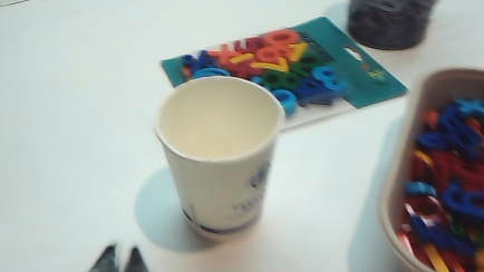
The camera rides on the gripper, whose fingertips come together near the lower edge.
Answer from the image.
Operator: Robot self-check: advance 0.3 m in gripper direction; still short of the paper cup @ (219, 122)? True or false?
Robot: False
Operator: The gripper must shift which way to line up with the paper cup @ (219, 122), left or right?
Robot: right
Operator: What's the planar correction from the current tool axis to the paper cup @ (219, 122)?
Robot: 0.039 m right, then 0.113 m down
